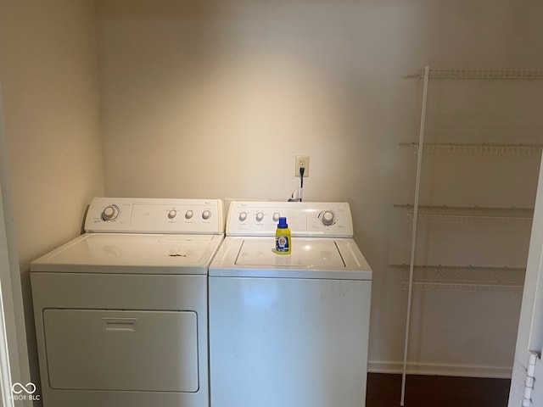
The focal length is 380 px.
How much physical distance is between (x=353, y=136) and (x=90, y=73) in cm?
142

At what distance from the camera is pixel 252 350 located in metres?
1.47

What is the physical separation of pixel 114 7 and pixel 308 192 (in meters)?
1.42

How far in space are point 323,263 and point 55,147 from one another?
1.27 m

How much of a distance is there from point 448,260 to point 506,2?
1.37 meters

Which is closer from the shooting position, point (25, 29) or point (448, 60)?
point (25, 29)

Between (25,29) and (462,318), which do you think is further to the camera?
(462,318)

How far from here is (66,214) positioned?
1.79m

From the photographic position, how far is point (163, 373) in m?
1.48

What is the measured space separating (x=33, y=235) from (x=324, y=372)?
4.20 ft

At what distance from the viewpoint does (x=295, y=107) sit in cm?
207

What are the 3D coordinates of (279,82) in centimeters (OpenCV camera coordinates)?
(4, -65, 205)

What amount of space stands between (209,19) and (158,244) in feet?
3.92

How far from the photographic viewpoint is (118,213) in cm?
194

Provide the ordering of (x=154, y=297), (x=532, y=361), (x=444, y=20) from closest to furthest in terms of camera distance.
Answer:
1. (x=532, y=361)
2. (x=154, y=297)
3. (x=444, y=20)

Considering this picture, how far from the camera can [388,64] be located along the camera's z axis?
2008 mm

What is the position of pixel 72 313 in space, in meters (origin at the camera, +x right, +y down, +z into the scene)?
(-0.75, 0.41, 1.44)

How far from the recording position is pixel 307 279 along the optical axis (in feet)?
4.65

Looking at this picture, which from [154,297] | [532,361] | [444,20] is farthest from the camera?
[444,20]

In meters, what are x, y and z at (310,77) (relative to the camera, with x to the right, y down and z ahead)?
(0.21, -0.67, 2.04)

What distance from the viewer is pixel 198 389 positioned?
150 cm

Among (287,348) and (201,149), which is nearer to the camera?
(287,348)

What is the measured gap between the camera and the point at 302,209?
1.95 meters
